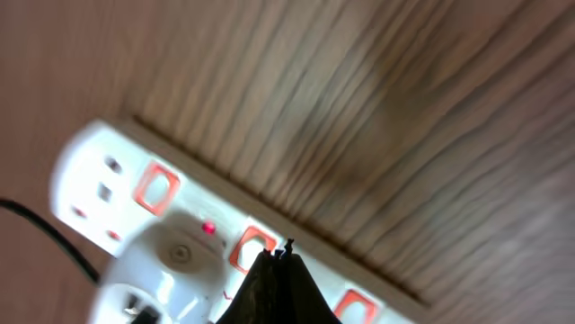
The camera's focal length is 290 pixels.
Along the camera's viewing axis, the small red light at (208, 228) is 0.136 m out.
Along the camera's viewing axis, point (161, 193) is 0.137 m out.
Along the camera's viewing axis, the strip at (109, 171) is 0.137 m out.
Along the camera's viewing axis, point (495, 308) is 0.140 m out.
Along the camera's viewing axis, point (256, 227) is 0.136 m out.
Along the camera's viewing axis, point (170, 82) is 0.145 m out.
